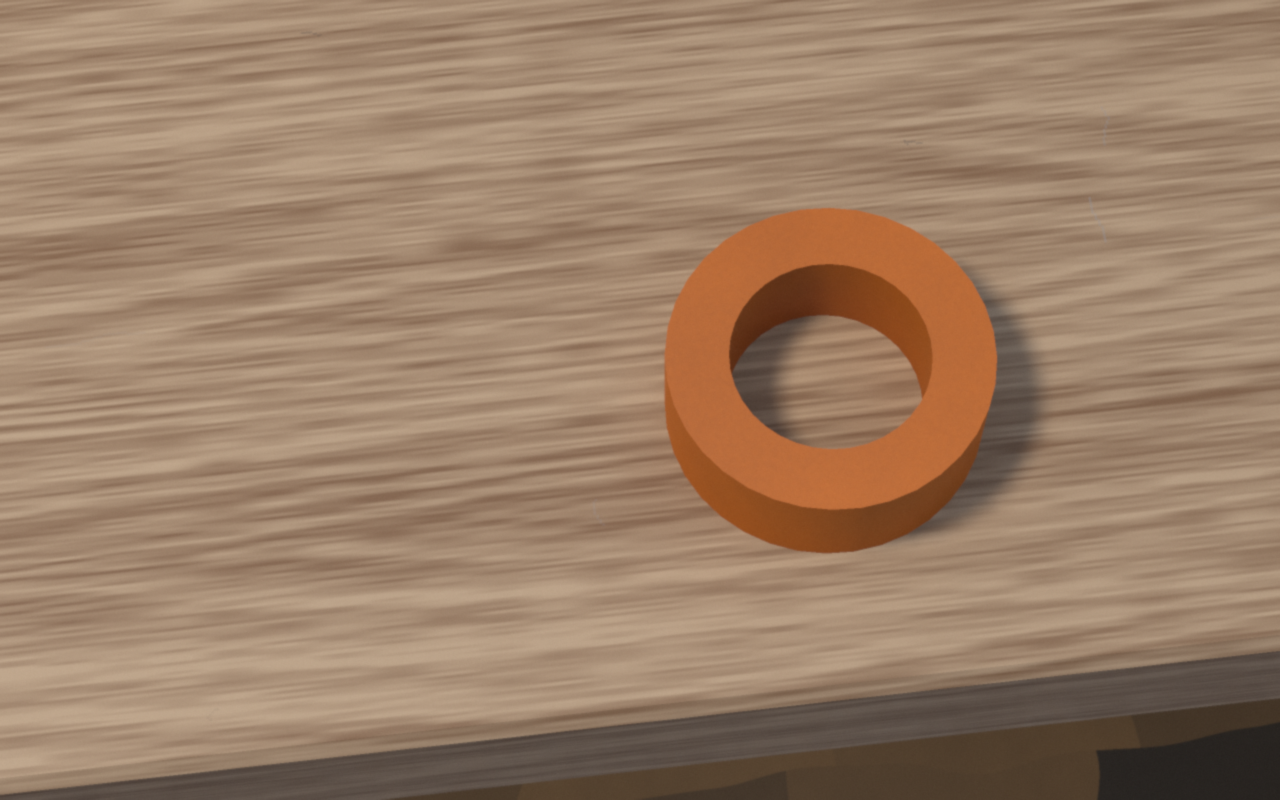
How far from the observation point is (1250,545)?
46.0 centimetres

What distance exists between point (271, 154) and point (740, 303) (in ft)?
0.292

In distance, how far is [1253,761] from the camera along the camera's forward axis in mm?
1336

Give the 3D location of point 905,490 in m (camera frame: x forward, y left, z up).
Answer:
(0.444, -0.041, -0.014)

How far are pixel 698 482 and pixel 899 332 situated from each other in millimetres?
42

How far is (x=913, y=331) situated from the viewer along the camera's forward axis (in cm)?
46.4

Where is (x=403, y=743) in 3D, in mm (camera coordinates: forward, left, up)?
(449, 37, -53)

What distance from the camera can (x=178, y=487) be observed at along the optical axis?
46.6cm

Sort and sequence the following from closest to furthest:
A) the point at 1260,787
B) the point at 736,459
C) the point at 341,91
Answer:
the point at 736,459, the point at 341,91, the point at 1260,787

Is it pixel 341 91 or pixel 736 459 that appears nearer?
pixel 736 459

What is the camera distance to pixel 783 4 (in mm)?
501

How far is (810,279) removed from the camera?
0.465 meters

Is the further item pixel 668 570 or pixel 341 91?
pixel 341 91

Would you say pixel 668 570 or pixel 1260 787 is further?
pixel 1260 787

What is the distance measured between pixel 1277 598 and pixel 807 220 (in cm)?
9.6

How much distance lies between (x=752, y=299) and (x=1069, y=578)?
0.067 metres

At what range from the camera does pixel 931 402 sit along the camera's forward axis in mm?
450

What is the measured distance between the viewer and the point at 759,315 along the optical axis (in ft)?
1.534

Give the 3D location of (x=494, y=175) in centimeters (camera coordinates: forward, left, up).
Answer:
(48.8, 2.5, 3.8)

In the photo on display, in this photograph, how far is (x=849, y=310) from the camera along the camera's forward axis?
47.4cm

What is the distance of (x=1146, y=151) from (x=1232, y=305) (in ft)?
0.103

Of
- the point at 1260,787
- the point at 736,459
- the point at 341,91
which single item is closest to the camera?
the point at 736,459

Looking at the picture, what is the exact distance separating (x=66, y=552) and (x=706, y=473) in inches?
4.06
